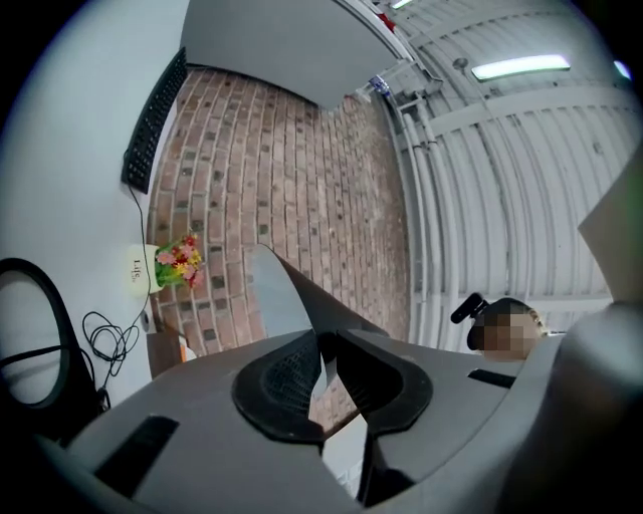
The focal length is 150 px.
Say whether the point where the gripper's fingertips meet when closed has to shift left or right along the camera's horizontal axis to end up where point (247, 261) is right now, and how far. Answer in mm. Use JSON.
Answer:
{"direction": "left", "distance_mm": 288}

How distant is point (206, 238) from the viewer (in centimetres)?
42.9

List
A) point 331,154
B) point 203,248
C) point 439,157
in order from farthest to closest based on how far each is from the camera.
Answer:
point 439,157 → point 331,154 → point 203,248

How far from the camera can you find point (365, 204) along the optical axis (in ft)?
3.16

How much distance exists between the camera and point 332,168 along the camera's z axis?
2.598ft

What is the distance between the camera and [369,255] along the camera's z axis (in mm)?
966

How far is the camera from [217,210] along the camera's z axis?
45.1cm

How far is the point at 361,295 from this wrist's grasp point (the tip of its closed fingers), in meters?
0.84

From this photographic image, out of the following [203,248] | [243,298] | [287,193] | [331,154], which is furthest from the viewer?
[331,154]

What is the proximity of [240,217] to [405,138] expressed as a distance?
178.5cm

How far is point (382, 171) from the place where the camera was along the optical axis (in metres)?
1.16

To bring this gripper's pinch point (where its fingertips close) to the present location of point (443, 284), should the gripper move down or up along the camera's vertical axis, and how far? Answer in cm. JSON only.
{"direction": "down", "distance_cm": 24.1}

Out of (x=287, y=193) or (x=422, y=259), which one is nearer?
(x=287, y=193)

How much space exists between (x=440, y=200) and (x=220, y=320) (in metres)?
1.82

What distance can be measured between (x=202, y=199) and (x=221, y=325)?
0.44 meters

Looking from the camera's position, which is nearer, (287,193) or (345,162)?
(287,193)

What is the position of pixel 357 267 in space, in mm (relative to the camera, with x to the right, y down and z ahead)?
(189, 73, 886)

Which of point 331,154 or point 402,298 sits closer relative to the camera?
point 331,154

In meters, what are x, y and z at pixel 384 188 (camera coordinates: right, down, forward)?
(0.486, -0.554, 1.151)

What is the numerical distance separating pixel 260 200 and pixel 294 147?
1.132ft

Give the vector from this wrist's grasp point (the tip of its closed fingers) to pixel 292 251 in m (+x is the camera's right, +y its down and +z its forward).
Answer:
(-0.144, -0.069, 0.522)

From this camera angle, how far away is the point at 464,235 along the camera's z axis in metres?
1.25

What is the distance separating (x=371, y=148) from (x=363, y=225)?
72.6 cm

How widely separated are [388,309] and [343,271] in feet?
1.99

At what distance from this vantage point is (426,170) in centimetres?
118.6

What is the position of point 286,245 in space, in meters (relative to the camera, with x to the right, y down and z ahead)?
(-0.158, -0.040, 0.615)

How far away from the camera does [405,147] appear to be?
149.3cm
